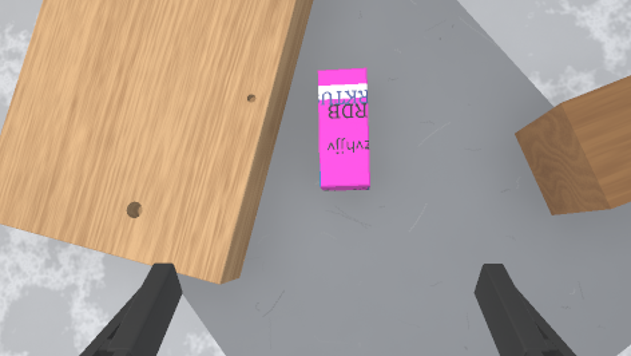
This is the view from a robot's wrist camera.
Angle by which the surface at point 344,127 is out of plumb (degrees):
90°
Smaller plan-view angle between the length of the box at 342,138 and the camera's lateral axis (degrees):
89°
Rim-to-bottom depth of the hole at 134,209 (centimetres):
1 centimeter
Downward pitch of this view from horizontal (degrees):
79°
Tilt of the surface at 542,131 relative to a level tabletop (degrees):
90°
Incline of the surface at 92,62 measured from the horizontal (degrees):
0°
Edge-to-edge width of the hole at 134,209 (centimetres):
1 centimeter
